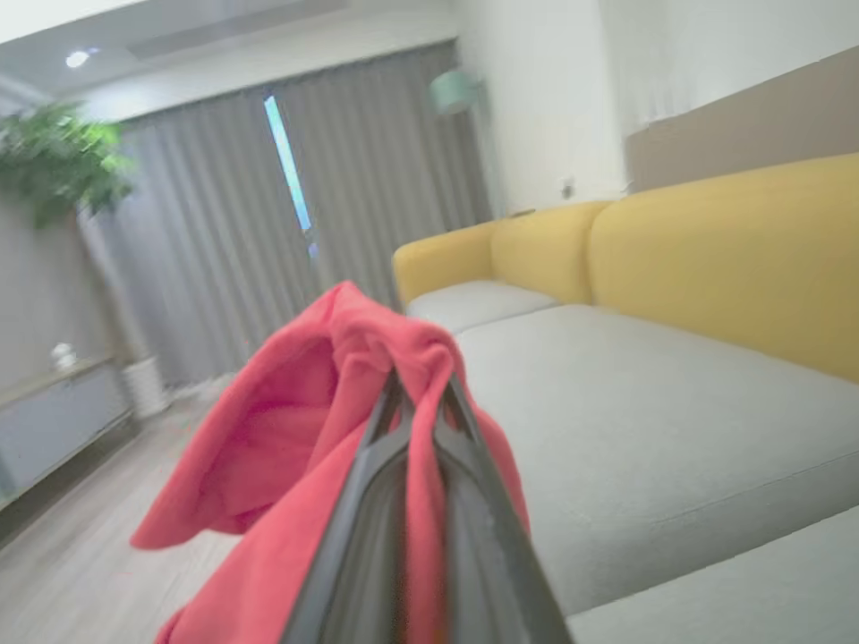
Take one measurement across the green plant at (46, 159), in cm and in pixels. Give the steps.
True size ≈ 62.0 cm
Edge pixels: (35, 108), (60, 220)
Size in the image = sqrt((60 - 35)^2 + (220 - 108)^2) = 115 px
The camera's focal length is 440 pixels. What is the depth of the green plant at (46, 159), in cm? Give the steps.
Distance = focal length * true size / size in the image = 440 * 62.0 / 115 = 237.2 cm
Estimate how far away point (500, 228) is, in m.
2.524
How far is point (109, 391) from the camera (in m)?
2.346
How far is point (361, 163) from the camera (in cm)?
335.0
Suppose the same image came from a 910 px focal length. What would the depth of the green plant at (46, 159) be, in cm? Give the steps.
Distance = focal length * true size / size in the image = 910 * 62.0 / 115 = 490.6 cm
